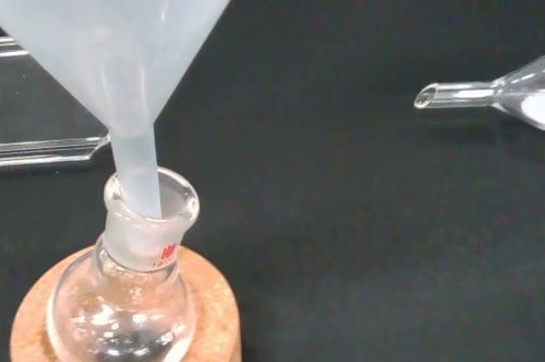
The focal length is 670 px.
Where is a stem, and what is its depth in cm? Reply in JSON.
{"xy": [438, 94], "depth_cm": 33.0}
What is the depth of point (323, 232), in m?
0.294
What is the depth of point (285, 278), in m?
0.279
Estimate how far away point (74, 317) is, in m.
0.214
